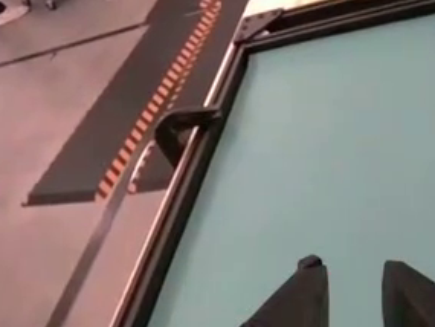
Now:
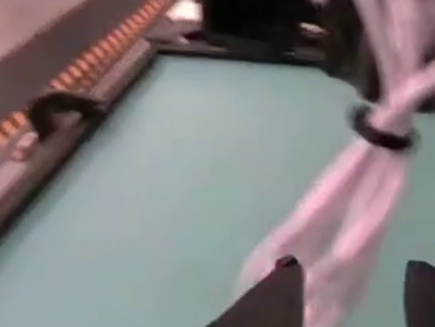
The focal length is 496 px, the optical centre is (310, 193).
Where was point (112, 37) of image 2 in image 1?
[180, 57]
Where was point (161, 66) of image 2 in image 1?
[253, 63]
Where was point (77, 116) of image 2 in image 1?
[195, 130]
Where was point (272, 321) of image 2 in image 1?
on the gripper
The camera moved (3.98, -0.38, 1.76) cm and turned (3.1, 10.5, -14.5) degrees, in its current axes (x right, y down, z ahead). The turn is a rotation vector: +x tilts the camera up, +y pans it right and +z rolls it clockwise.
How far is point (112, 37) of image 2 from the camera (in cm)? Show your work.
Match in image 1: (180, 57)
Lens distortion: small
Corrected for the turn = (180, 57) rotated by (-3.1, -10.5, 14.5) degrees = (119, 37)
Shift in x = 119 − 112 = 7 px, too small to triangulate
Estimated depth ≈ 260.9 cm
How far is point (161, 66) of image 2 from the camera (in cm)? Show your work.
Match in image 1: (253, 63)
Lens distortion: small
Corrected for the turn = (253, 63) rotated by (-3.1, -10.5, 14.5) degrees = (193, 66)
Shift in x = 193 − 161 = 32 px
Pixels from centre = 193 − 310 = -117 px
Depth = (focal length × move right − pixels from centre × move ahead) / shift = (496 × 3.98 − (-117) × 1.76) / 32 = (1974.08 − (-205.92)) / 32 = 2180 / 32 = 68.1 cm
